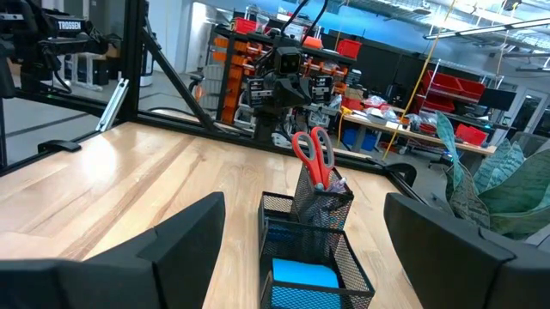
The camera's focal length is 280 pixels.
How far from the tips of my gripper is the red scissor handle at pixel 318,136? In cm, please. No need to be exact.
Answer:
33 cm.
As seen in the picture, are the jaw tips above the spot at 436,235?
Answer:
Yes.
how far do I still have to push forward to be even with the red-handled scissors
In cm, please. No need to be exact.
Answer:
27 cm.
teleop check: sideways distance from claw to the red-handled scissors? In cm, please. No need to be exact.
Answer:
5 cm to the right.
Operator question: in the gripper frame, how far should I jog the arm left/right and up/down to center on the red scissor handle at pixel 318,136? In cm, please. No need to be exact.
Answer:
5 cm to the right; 7 cm down.
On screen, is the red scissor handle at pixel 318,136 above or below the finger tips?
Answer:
Above.
